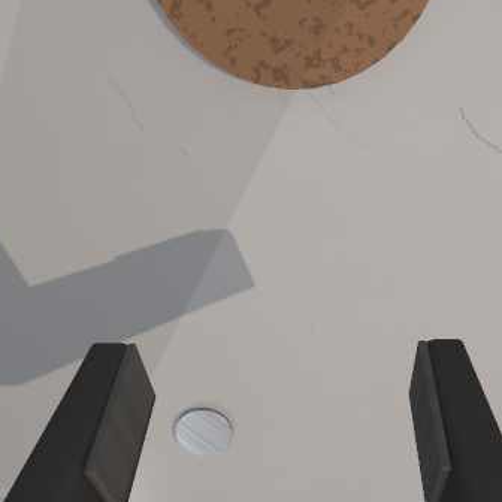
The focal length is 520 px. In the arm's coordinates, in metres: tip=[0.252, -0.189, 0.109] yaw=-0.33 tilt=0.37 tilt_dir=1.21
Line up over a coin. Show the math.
Coin: pixel (203, 432)
Spot straight below the gripper: (290, 272)
Gap right in the picture ~ -0.039 m
Gap up in the picture ~ -0.071 m
Picture right, in the arm's axes = (cos(yaw), sin(yaw)) = (cos(-0.33), sin(-0.33)) = (0.946, -0.324)
Picture up, in the arm's axes = (-sin(yaw), cos(yaw)) = (0.324, 0.946)
Move = gap right * picture right + gap up * picture up = -0.039 * (0.946, -0.324) + (-0.071) * (0.324, 0.946) = (-0.060, -0.055) m
Goal = tip + move = (0.252, -0.189) + (-0.060, -0.055) = (0.192, -0.244) m
Distance to move = sqrt((-0.060)**2 + (-0.055)**2) = 0.081 m
Lined up already (within 0.02 m)? 0.081 >= 0.02, so no
